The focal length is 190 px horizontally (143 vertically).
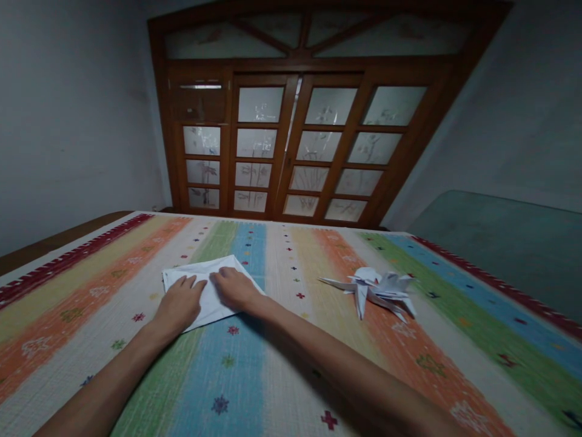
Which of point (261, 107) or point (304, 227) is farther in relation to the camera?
point (261, 107)

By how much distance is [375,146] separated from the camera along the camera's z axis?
218.0 cm

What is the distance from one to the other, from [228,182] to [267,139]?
0.754 m

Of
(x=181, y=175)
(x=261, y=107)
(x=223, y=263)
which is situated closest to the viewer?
(x=223, y=263)

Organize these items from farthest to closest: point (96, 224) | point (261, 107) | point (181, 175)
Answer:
point (181, 175) → point (261, 107) → point (96, 224)

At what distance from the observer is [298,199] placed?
2477 mm

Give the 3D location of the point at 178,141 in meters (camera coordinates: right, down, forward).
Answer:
(-1.219, -1.134, 1.835)

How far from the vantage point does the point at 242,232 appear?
2.497 feet

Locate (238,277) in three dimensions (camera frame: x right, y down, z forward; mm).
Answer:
(-120, 182, 423)

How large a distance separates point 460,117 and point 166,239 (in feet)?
8.201

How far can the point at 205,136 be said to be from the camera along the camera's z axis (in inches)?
72.47

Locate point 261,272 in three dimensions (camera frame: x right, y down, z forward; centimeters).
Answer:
(-8.8, 20.9, 54.6)

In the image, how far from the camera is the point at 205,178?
2145 millimetres

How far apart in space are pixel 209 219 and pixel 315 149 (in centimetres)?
169.0

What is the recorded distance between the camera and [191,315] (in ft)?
1.073

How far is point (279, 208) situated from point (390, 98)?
64.10 inches

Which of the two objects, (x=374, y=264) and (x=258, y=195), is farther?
(x=258, y=195)

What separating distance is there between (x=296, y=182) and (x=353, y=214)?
944 millimetres

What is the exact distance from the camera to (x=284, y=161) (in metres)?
2.161

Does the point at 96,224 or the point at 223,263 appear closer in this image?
the point at 223,263

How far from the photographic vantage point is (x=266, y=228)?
0.854m

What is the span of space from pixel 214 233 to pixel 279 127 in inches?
71.13

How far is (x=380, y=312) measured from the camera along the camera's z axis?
19.75 inches
